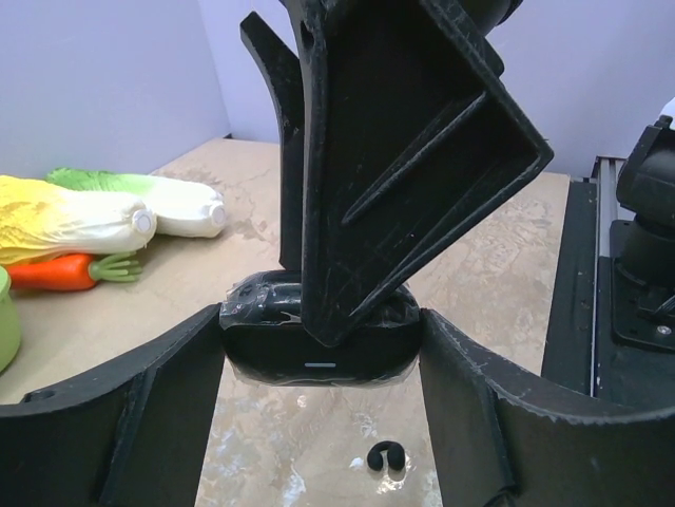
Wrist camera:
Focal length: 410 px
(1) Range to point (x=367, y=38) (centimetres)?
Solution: 9.9 cm
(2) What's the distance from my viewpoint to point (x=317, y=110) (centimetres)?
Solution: 9.8 cm
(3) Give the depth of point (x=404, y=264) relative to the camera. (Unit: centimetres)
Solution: 11.6 cm
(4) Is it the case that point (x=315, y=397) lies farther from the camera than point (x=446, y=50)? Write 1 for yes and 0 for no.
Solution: 1
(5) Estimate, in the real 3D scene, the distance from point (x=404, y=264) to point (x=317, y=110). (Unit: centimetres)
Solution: 4.7 cm
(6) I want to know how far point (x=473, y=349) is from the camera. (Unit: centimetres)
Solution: 10.9 cm
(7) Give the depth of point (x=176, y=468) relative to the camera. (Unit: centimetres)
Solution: 10.4 cm
